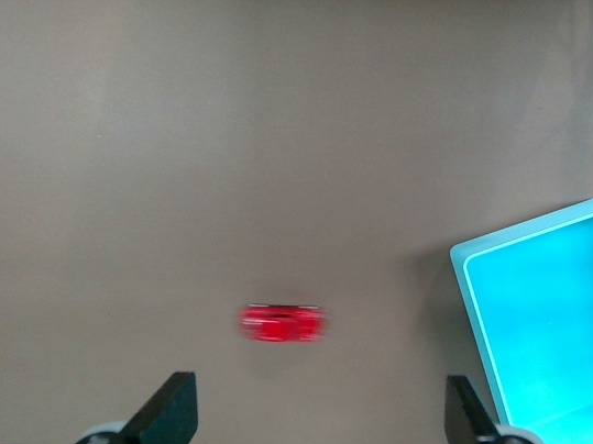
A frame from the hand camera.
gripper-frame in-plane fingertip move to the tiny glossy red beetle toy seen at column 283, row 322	left by 79mm, down by 111mm
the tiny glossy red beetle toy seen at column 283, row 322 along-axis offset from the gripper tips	395mm
